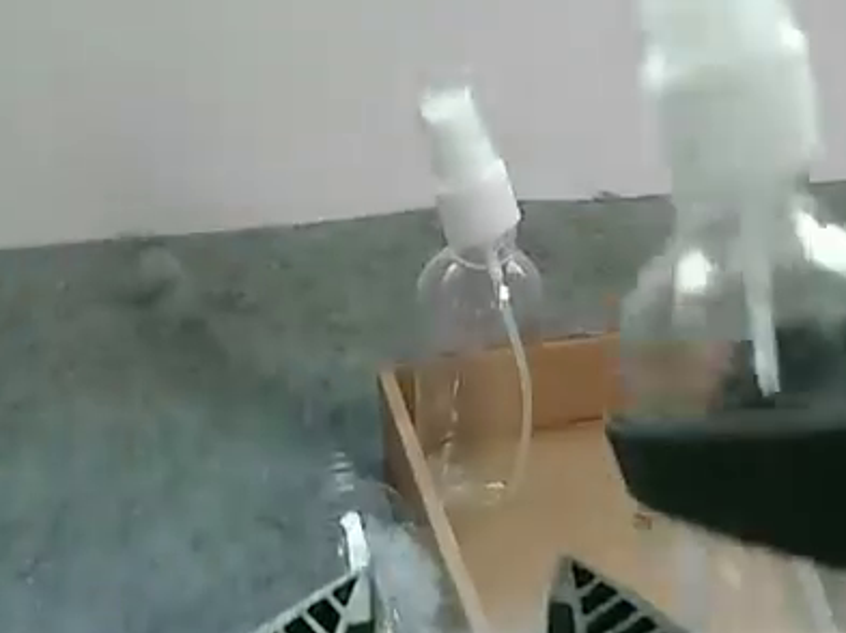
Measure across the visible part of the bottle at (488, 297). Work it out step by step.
Actual size ≈ 3.9 cm
Edge pixels: (418, 296), (541, 299)
Size in pixels = sqrt((541 - 418)^2 + (299 - 296)^2) = 123 px
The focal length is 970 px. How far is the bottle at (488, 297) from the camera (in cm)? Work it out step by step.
Distance = focal length * actual size / size in pixels = 970 * 3.9 / 123 = 30.8 cm
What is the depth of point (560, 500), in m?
0.35
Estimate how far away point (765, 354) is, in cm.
13.9
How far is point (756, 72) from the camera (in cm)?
13.0
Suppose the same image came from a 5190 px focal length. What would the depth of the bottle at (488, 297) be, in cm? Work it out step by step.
Distance = focal length * actual size / size in pixels = 5190 * 3.9 / 123 = 164.6 cm
